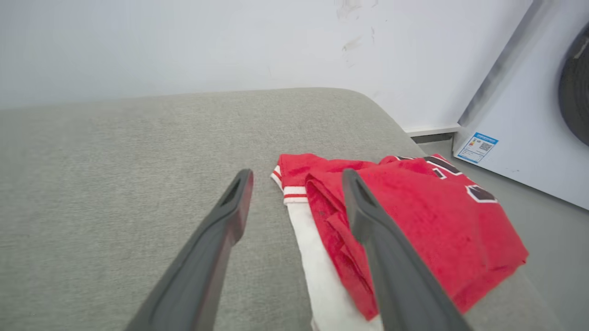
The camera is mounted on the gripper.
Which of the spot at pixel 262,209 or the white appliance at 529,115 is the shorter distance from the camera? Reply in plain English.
From the camera's viewpoint, the closer of the spot at pixel 262,209 and the white appliance at 529,115 is the spot at pixel 262,209.
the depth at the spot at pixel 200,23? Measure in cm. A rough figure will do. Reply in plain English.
Relative to the camera, the spot at pixel 200,23 sits at a depth of 45cm.
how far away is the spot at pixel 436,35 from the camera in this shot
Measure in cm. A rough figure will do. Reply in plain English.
The depth of the spot at pixel 436,35 is 58cm.
